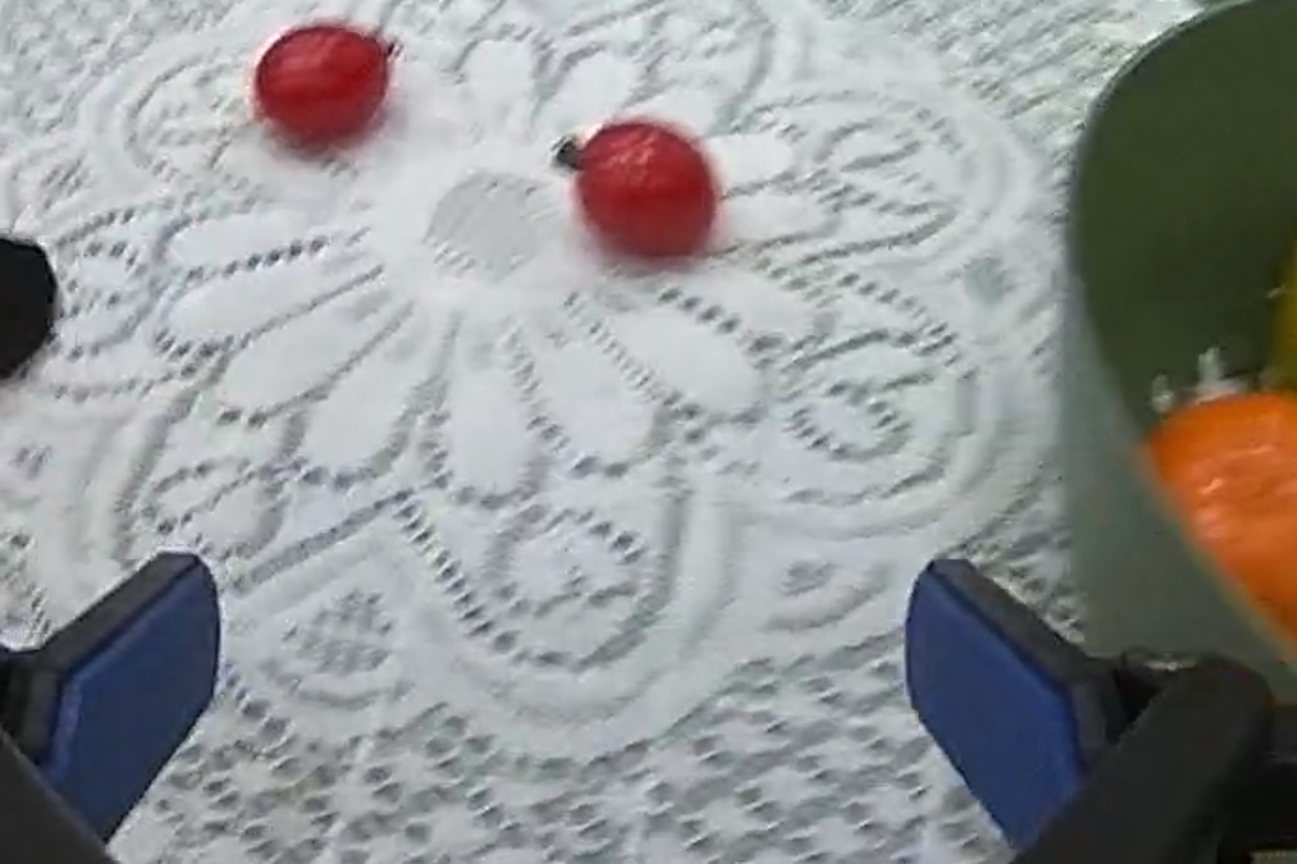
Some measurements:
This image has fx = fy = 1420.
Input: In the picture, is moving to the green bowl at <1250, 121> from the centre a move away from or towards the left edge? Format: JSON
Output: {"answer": "away from"}
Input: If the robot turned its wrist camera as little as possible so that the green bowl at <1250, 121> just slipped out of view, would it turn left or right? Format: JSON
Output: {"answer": "left"}
